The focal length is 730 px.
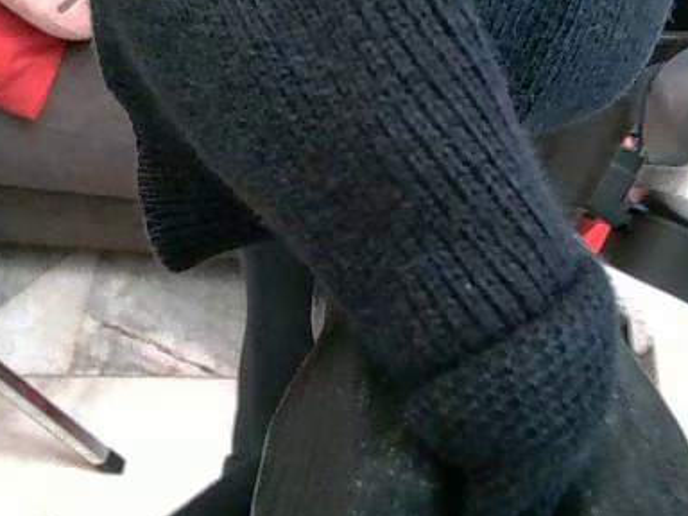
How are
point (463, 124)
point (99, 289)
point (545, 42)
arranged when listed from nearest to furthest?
1. point (463, 124)
2. point (545, 42)
3. point (99, 289)

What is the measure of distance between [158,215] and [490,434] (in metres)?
0.051

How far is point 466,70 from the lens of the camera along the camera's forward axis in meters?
0.056

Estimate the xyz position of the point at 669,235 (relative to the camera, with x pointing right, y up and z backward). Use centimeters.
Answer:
(10.4, 0.7, -22.7)

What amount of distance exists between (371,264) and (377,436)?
1.4cm

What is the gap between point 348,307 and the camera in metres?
0.061

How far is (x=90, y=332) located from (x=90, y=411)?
0.147 metres

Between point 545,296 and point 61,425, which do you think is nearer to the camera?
point 545,296

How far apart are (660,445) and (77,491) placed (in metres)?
1.047

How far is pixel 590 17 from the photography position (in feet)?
0.253

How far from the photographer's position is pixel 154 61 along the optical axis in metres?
0.067

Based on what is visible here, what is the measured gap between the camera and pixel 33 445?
103.4 cm

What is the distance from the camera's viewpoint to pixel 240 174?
0.210ft

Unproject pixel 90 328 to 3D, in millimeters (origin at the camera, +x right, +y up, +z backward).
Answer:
(-397, -111, -1186)

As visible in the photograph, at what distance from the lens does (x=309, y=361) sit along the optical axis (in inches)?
2.78

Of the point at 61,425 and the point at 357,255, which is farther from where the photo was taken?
the point at 61,425

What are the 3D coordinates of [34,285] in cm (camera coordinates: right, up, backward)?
(-50.6, -4.5, -123.8)

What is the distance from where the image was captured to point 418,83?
55 millimetres

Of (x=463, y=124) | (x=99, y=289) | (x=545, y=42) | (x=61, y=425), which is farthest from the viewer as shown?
(x=99, y=289)

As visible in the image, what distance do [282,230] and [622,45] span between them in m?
0.047

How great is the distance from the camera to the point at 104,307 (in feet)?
4.004

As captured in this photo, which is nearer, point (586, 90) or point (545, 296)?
point (545, 296)

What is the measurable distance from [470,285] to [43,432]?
110.4cm
